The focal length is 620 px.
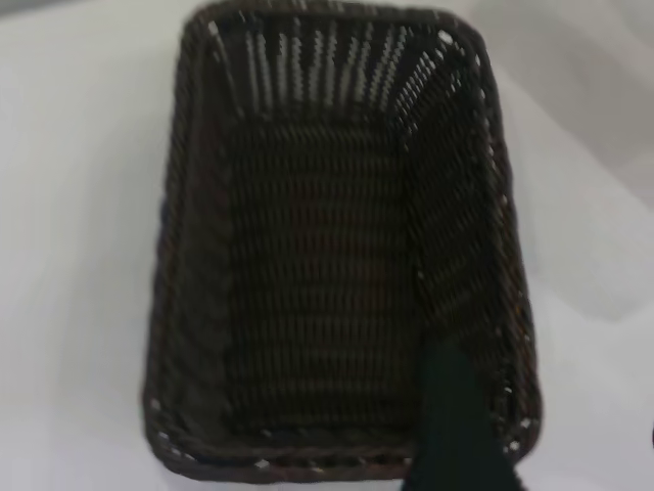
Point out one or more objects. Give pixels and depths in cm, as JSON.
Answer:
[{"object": "black basket", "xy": [336, 255], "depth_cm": 45.9}]

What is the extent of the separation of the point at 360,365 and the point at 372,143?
0.180 m

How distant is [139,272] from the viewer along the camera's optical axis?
0.447 meters

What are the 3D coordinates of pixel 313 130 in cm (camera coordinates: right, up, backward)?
(-1.7, 9.8, -49.8)

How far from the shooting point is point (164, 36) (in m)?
0.531

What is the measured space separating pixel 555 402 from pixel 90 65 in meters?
0.441

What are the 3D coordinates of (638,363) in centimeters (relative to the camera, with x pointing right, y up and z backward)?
(22.6, -8.2, -46.9)

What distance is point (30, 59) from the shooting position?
502mm

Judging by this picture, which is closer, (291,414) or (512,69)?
(291,414)

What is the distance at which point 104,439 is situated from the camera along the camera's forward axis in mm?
395

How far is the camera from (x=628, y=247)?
511 millimetres

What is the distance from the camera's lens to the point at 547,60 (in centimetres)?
57.5

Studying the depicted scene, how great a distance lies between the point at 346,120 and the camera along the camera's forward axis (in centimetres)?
50.8

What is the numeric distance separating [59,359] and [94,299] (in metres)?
0.046

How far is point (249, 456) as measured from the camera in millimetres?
317

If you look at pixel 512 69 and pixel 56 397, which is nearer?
pixel 56 397

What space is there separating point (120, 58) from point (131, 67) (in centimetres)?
1.2
